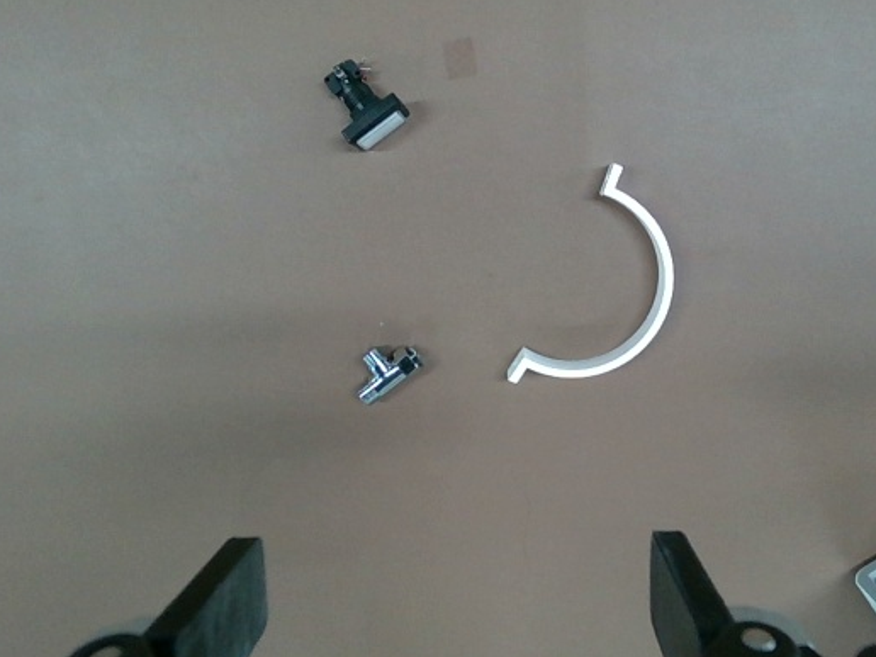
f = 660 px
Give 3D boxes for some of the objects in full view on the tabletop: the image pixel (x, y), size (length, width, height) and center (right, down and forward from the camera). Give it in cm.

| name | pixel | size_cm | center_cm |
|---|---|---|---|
| metal tee fitting | [391, 370] | [6.2, 3.6, 1.7] | [-4.5, 3.3, 56.3] |

